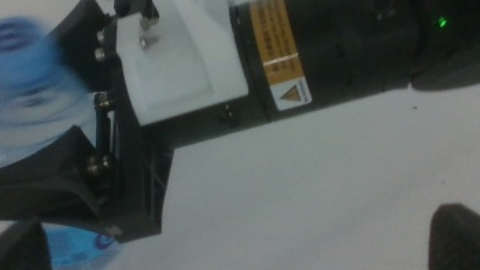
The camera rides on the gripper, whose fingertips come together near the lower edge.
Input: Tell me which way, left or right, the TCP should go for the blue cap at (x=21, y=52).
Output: left
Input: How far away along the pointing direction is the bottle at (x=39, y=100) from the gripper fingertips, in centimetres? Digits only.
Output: 15.5
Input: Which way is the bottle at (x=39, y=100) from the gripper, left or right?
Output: left
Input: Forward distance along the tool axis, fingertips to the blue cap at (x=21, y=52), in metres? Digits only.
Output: 0.153
